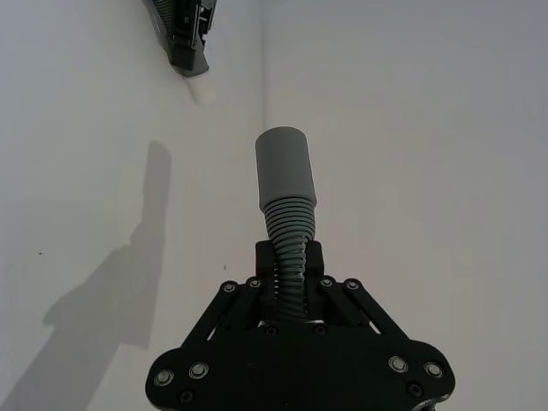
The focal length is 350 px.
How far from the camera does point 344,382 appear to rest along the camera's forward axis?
0.337 ft

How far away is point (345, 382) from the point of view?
4.05 inches

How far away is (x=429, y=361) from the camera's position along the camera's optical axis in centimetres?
11.0

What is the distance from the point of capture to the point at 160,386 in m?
0.099

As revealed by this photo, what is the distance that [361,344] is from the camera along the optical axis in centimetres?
11.5

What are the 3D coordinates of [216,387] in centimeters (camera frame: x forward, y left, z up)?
(9.9, 1.7, -5.2)

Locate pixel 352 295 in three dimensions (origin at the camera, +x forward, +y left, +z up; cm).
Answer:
(14.9, -3.4, -3.9)

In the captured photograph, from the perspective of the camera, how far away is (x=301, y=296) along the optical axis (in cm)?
15.8

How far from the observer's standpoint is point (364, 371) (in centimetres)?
10.5

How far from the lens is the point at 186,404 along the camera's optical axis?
0.095m

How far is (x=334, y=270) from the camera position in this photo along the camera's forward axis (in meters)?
0.529

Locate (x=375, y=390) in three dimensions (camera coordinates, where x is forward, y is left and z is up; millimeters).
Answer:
(101, -30, -54)
